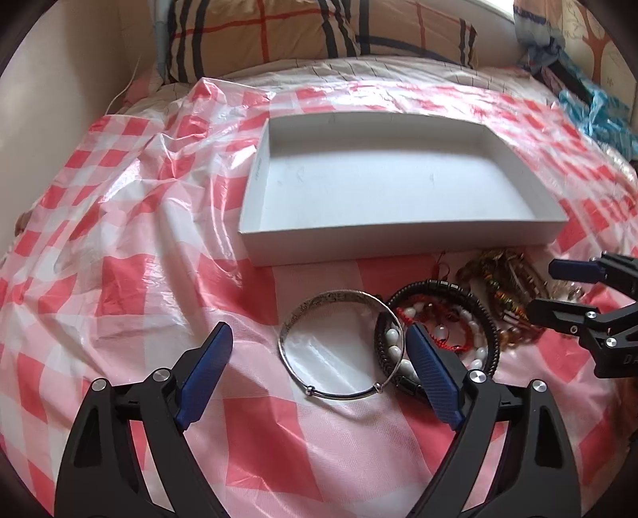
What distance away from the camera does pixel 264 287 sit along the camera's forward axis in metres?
0.16

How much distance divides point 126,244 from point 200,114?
29.6 cm

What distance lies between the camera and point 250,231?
13.7 cm

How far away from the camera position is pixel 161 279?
151 mm

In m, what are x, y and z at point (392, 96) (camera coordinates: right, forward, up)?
(0.146, 0.381, 0.315)

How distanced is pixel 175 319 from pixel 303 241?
0.313ft

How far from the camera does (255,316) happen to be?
0.14m

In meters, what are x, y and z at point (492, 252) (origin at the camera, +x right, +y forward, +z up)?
(0.135, 0.156, 0.006)

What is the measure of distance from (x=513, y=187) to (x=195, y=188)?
352 millimetres

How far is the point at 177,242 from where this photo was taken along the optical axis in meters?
0.17

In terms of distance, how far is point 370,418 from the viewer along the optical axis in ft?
0.34

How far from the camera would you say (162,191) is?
8.08 inches

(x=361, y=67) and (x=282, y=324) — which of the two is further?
(x=361, y=67)

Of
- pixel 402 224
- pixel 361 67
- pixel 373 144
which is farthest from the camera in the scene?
pixel 361 67

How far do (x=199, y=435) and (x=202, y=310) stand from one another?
0.08 metres

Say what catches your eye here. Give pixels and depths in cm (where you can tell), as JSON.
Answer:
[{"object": "silver bangle", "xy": [339, 347]}, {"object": "empty white box", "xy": [399, 239], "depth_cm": 14.8}]

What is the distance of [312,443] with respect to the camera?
9.4 cm

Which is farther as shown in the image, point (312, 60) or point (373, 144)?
point (312, 60)
